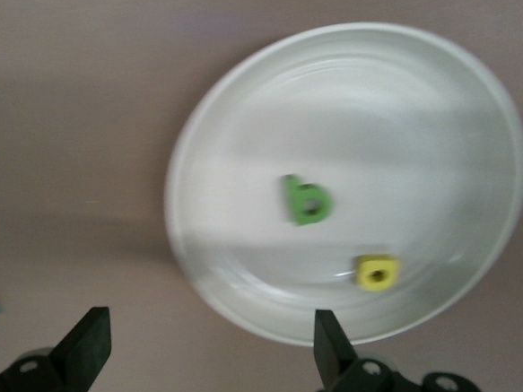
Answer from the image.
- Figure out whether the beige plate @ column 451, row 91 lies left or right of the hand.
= right
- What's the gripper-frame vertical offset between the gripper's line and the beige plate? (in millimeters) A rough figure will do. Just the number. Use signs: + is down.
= -111
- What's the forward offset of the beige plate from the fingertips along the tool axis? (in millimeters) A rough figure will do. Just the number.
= 35
